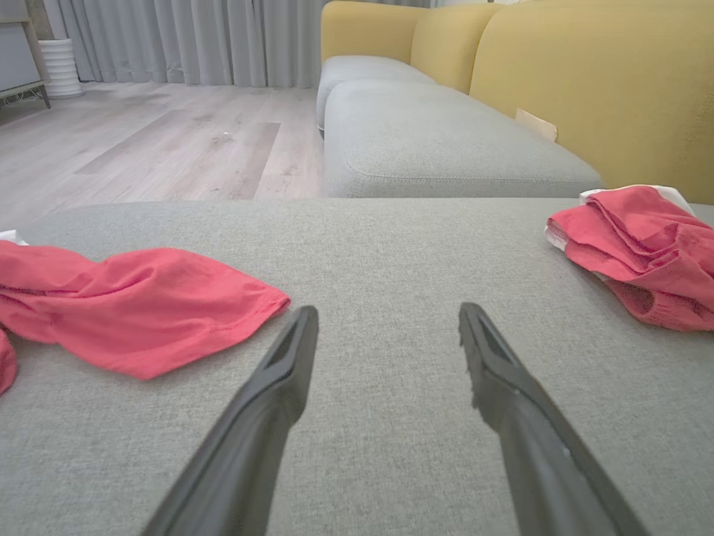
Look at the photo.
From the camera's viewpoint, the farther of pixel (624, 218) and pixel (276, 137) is pixel (276, 137).
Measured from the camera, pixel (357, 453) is 0.181 meters away.
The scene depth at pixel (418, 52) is 2.370 meters.
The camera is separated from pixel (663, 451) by 0.180 meters.
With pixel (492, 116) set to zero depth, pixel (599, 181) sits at -0.306 meters.
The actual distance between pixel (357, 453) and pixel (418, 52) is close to 2.682 meters.
